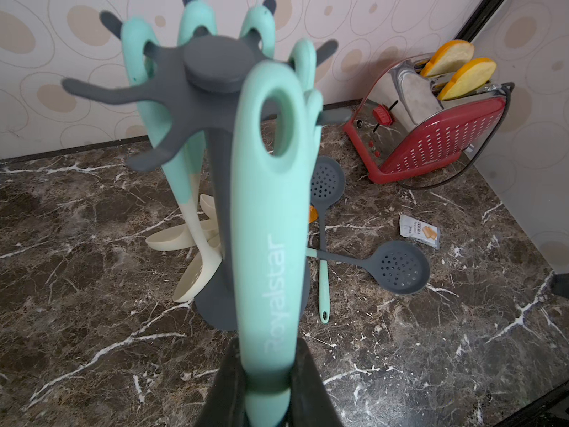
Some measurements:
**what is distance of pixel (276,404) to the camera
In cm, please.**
7.5

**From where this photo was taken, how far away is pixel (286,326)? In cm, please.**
6.9

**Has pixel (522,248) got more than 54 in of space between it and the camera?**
No.

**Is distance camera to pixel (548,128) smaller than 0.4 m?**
No.

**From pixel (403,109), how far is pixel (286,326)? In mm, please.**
526

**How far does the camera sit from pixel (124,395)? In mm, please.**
348

